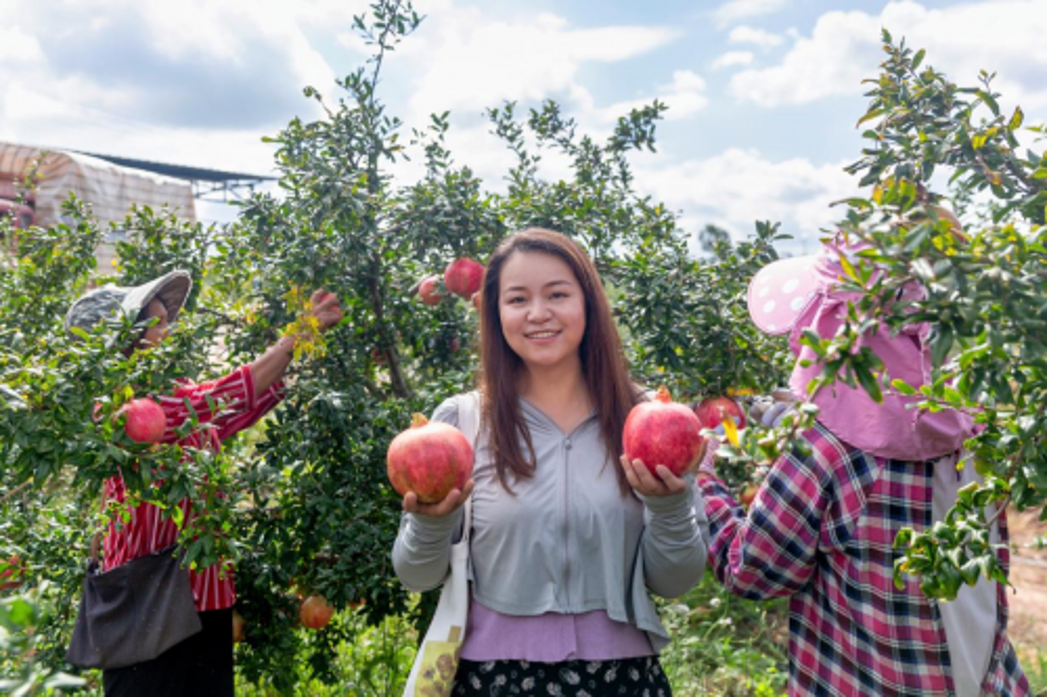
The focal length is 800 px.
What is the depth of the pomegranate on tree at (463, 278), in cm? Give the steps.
Opposite edges: (444, 270), (481, 286)
True span ≈ 13.5 cm
Span in pixels = √((481 - 444)² + (286 - 270)²) = 40 px
Depth = focal length × true span / span in pixels = 800 × 13.5 / 40 = 270.0 cm
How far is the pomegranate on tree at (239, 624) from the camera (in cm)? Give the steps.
Opposite edges: (236, 610), (235, 643)
True span ≈ 10.9 cm
Span in pixels = √((236 - 235)² + (643 - 610)²) = 33 px
Depth = focal length × true span / span in pixels = 800 × 10.9 / 33 = 264.2 cm
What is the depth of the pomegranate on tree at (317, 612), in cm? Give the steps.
Opposite edges: (316, 594), (316, 630)
True span ≈ 11.6 cm
Span in pixels = 630 - 594 = 36 px
Depth = focal length × true span / span in pixels = 800 × 11.6 / 36 = 257.8 cm
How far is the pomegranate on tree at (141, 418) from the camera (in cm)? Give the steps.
Opposite edges: (144, 397), (144, 443)
True span ≈ 11.0 cm
Span in pixels = 443 - 397 = 46 px
Depth = focal length × true span / span in pixels = 800 × 11.0 / 46 = 191.3 cm
